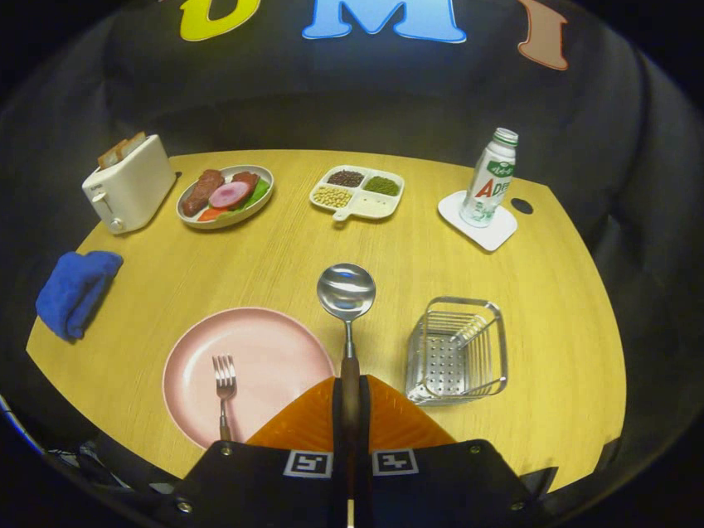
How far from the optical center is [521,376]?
0.873ft

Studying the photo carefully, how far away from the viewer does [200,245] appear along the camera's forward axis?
417mm

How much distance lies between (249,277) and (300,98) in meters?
0.52

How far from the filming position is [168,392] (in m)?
0.22

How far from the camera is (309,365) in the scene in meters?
0.28

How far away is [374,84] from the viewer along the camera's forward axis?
496mm

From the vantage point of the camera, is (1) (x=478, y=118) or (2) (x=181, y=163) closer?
(1) (x=478, y=118)

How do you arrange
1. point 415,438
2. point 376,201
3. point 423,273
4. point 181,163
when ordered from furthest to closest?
point 181,163, point 376,201, point 423,273, point 415,438

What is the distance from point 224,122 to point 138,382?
749 millimetres

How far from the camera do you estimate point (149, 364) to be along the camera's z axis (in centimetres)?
26.0

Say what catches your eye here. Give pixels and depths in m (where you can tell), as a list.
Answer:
- spoon (347, 295)
- food dish (225, 196): 0.482 m
- fork (224, 395): 0.241 m
- wooden table (280, 262): 0.396 m
- pink plate (264, 353): 0.285 m
- toaster (128, 182)

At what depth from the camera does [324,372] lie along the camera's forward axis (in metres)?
0.26

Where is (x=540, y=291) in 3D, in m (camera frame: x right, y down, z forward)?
(0.304, 0.048, 0.362)

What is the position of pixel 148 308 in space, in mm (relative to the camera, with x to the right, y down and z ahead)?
(-307, 74, 320)

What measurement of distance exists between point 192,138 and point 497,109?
0.86 m

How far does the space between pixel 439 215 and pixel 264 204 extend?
0.34 metres

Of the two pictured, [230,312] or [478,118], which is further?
[478,118]

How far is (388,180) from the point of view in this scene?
55.5 cm
